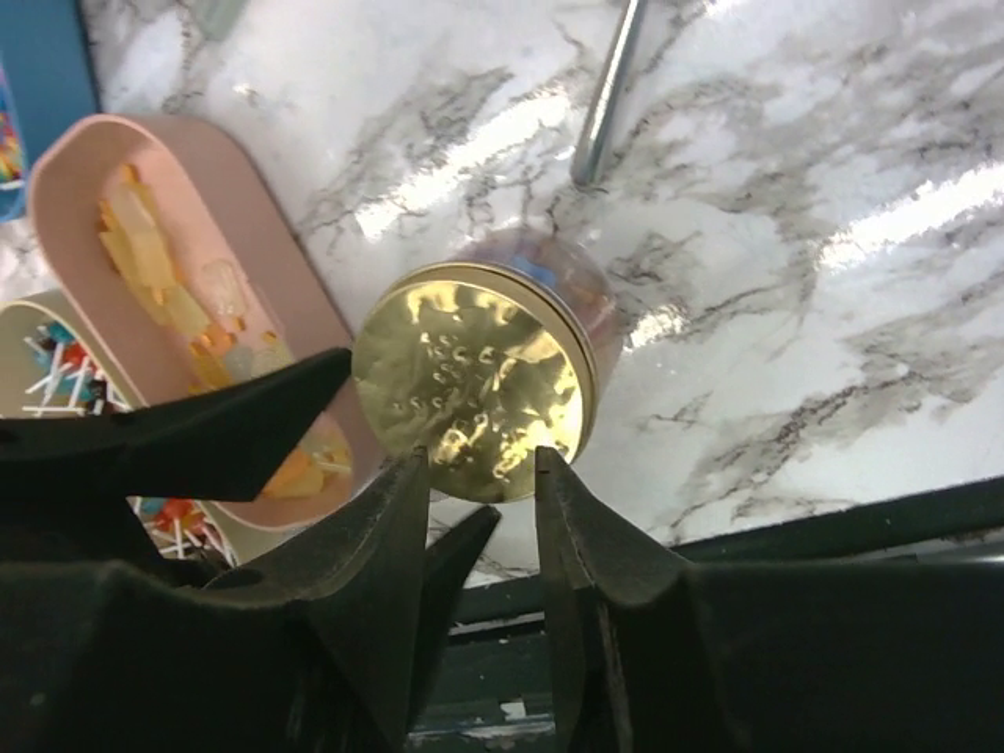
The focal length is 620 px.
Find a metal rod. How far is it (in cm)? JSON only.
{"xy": [603, 94], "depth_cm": 19.3}
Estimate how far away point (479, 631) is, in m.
0.349
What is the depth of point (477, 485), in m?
0.214
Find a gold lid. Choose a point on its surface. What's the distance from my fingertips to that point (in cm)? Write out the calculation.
Where the fingertips would meet: at (480, 461), depth ≈ 14.9 cm
Gold lid: at (472, 385), depth ≈ 19.6 cm
Forward = object depth - fingertip depth = 19.6 - 14.9 = 4.7 cm
Right of the fingertips ≈ -0.4 cm
Down from the fingertips ≈ -1.8 cm
Straight-line distance = √(forward² + right² + down²) = √(4.7² + (-0.4)² + (-1.8)²) = 5.0 cm
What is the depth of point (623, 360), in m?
0.251
